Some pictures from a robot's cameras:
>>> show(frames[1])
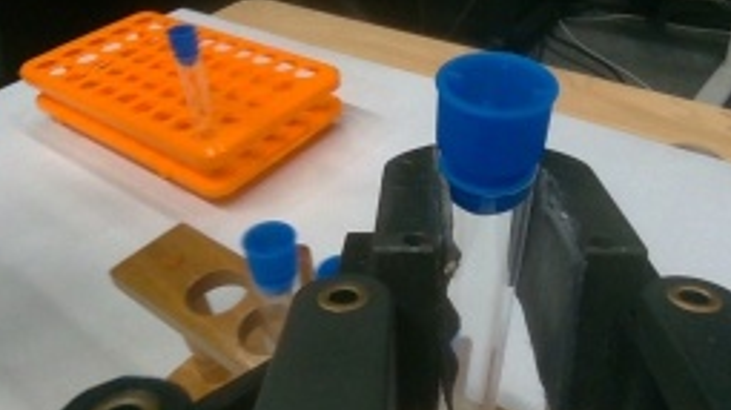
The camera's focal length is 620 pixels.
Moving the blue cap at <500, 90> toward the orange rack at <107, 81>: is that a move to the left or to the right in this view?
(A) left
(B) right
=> A
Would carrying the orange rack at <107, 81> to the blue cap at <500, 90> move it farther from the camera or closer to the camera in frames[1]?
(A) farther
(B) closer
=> B
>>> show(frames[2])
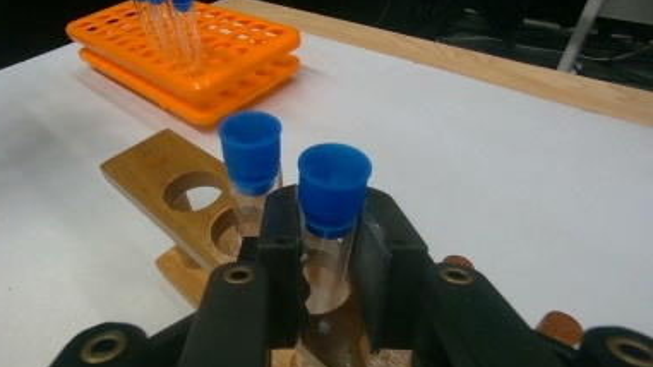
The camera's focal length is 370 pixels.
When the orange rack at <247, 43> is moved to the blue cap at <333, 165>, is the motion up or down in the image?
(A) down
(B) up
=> A
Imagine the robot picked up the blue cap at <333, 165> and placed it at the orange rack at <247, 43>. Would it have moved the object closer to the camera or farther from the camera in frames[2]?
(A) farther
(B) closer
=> A
